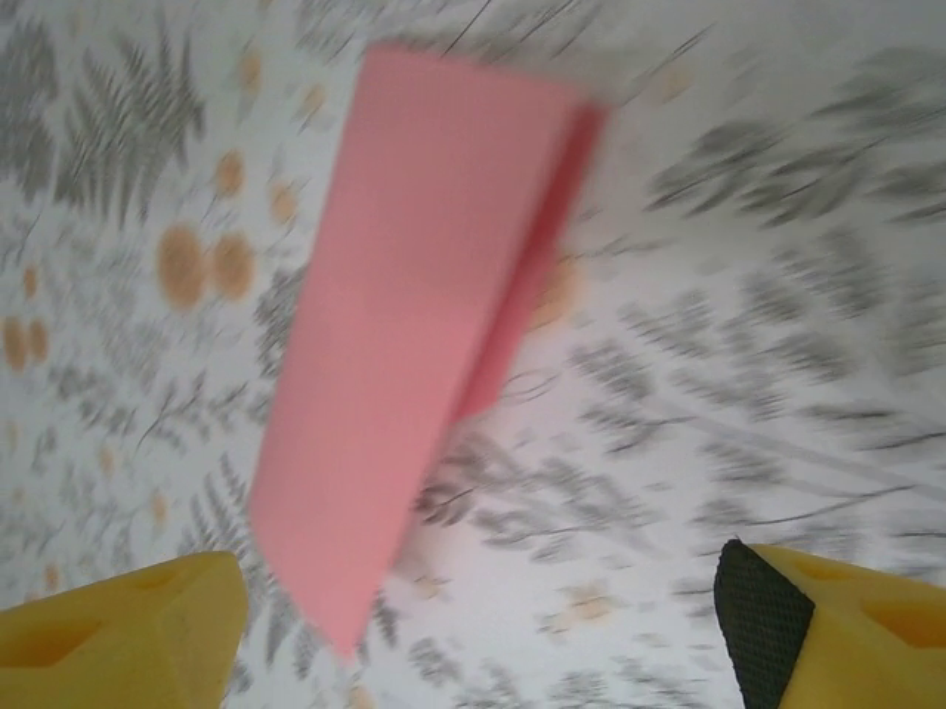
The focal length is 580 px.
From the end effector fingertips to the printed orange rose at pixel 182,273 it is 10 inches.
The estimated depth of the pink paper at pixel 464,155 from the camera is 7 inches.
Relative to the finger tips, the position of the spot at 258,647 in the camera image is lower.
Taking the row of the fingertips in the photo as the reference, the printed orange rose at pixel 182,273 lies above it.
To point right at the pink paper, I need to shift 0 inches to the left and 2 inches up.
